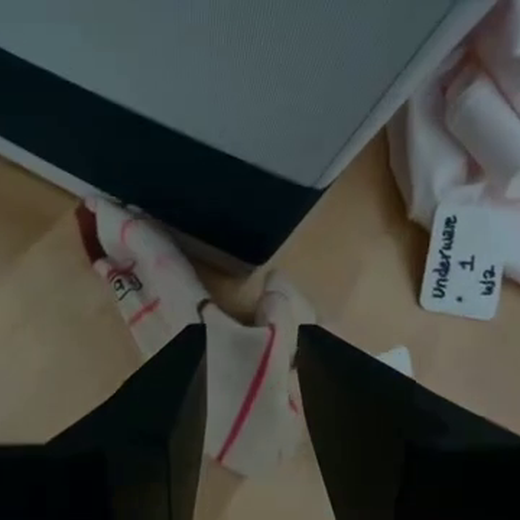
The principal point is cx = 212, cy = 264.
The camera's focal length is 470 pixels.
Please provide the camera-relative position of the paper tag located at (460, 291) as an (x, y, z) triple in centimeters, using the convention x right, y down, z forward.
11.6, 1.2, 21.8
